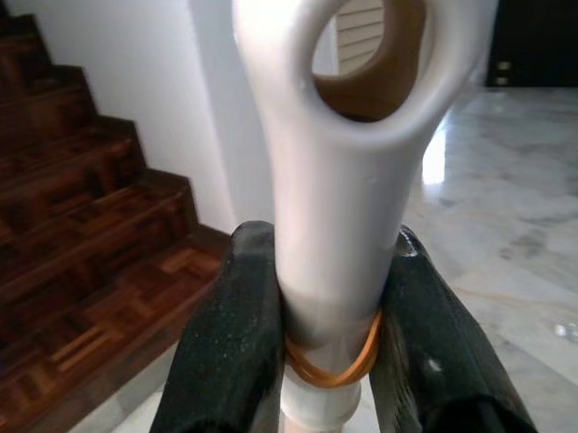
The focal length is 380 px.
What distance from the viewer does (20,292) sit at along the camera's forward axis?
35.81 inches

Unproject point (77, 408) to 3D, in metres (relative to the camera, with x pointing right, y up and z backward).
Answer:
(-0.464, -0.421, -0.840)

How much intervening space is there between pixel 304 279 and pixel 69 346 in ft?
3.399

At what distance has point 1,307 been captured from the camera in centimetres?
89.2

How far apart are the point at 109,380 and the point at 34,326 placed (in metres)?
0.259

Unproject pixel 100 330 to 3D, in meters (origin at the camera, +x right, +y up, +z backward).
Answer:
(-0.462, -0.281, -0.937)

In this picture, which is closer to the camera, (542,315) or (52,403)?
(52,403)

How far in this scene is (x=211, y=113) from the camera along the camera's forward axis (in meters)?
0.931

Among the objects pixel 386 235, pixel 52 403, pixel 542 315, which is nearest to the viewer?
pixel 386 235

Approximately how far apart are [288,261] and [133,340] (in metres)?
0.963

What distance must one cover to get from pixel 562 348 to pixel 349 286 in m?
1.153

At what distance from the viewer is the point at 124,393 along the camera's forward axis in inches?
35.82

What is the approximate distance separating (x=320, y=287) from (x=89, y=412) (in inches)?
39.75

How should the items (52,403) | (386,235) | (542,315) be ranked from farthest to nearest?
(542,315) → (52,403) → (386,235)

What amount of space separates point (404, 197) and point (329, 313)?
0.080ft

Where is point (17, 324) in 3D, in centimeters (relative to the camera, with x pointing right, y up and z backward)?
(-65.7, -26.1, -92.7)

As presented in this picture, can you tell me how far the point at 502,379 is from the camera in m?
0.058

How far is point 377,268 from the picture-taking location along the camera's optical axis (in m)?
0.062

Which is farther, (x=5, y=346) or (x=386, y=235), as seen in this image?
(x=5, y=346)

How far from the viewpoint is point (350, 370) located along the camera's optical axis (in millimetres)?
70

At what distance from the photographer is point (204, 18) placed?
0.860 meters

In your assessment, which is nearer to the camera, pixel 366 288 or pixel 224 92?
pixel 366 288

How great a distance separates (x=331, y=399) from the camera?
0.085 meters
